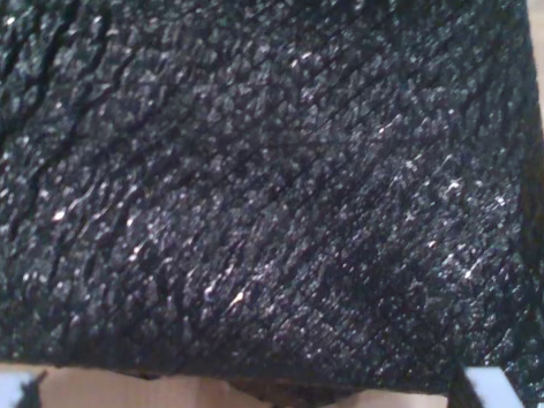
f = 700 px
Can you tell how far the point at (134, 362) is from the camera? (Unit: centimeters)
23.1 centimeters
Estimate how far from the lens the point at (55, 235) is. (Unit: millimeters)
231 millimeters
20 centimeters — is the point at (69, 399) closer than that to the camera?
no
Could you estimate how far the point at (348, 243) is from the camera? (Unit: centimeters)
25.5 centimeters
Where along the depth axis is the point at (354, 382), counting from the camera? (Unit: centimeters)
24.4 centimeters
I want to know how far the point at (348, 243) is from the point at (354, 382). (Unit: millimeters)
48 millimeters
